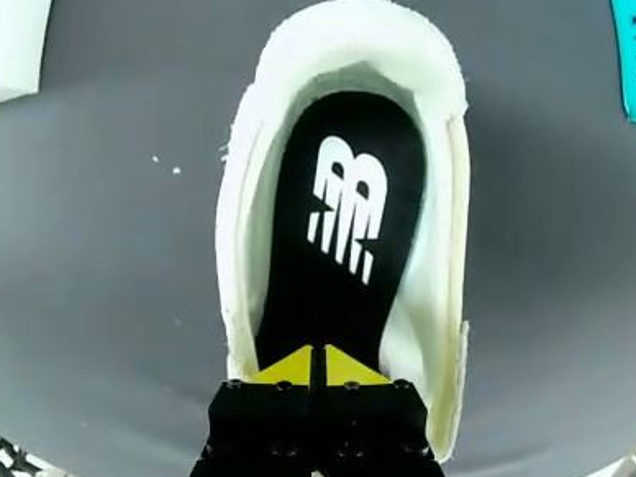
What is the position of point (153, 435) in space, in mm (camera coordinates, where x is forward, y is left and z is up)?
(228, 134, -162)

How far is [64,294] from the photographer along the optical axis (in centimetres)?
19.9

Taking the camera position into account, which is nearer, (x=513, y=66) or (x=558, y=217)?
(x=513, y=66)

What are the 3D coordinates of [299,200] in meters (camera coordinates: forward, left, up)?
(0.136, 0.007, 0.015)

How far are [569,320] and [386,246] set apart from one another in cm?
17.7

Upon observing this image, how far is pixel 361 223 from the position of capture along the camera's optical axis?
13.6 centimetres

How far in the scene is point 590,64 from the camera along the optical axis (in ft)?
0.510

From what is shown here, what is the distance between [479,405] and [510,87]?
217 mm

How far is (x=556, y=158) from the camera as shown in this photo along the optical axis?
0.565 feet

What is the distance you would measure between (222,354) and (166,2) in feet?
0.713

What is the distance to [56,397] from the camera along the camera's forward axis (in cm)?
22.7

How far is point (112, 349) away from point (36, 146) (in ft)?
0.499

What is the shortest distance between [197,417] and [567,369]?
28.8 cm

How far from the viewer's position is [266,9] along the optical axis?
15.6 cm

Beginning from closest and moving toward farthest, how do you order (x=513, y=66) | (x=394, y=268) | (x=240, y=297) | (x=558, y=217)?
(x=240, y=297)
(x=394, y=268)
(x=513, y=66)
(x=558, y=217)

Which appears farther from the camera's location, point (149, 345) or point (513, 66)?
point (149, 345)

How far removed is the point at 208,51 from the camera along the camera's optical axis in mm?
162

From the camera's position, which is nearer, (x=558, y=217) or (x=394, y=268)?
(x=394, y=268)

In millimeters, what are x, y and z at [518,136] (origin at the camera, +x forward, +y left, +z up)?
(170, -116, 58)

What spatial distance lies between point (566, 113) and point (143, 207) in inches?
10.34

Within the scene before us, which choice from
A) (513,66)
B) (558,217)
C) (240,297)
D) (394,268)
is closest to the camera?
(240,297)

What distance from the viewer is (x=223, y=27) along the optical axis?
158mm

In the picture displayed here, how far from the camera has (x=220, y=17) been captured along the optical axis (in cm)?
15.7
